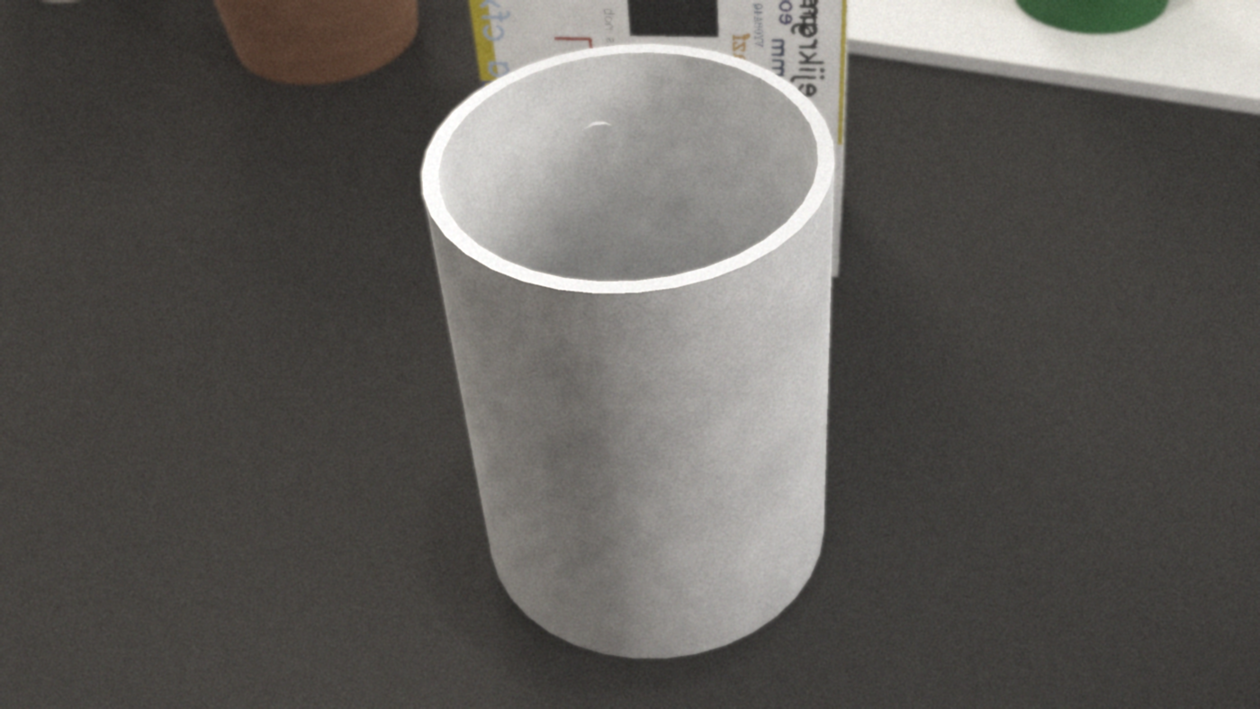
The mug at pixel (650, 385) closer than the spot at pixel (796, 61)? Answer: yes
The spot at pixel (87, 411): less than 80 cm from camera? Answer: yes
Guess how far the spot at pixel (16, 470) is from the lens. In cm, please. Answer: 40.6 cm
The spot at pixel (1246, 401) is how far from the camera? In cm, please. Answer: 39.6 cm
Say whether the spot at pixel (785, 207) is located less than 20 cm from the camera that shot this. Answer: no
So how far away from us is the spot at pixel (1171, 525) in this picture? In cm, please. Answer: 37.0 cm
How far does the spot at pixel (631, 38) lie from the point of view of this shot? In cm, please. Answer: 39.4 cm
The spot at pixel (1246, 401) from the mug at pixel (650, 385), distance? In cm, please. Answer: 17.8 cm
